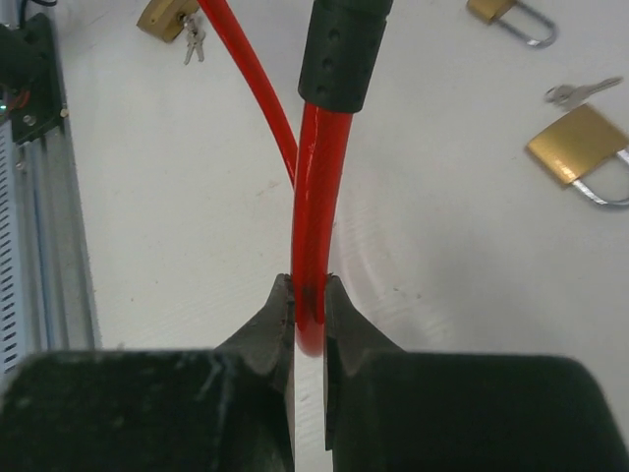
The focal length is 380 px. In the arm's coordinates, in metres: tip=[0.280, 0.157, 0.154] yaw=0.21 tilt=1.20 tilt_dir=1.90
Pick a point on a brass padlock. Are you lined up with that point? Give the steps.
Brass padlock: at (577, 143)
Spot straight below the gripper: (312, 284)
Error right in the image ~ 0.143 m
Error up in the image ~ 0.106 m
Image right, in the arm's axes = (cos(yaw), sin(yaw)) = (cos(0.21), sin(0.21)) = (0.978, 0.208)
Image up, in the arm's axes = (-sin(yaw), cos(yaw)) = (-0.208, 0.978)
Move = error right * image right + error up * image up = 0.143 * (0.978, 0.208) + 0.106 * (-0.208, 0.978) = (0.118, 0.133) m
Target = tip + move = (0.280, 0.157) + (0.118, 0.133) = (0.398, 0.290) m
Distance to move = sqrt(0.118**2 + 0.133**2) = 0.178 m
Lined up (within 0.02 m)? 0.178 >= 0.02, so no
